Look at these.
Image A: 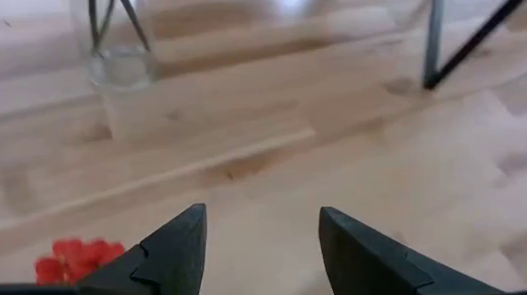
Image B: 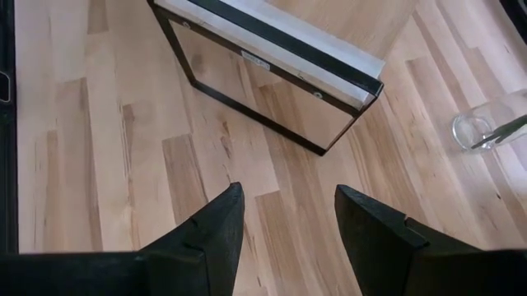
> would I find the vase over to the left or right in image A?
left
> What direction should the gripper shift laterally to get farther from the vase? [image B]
left
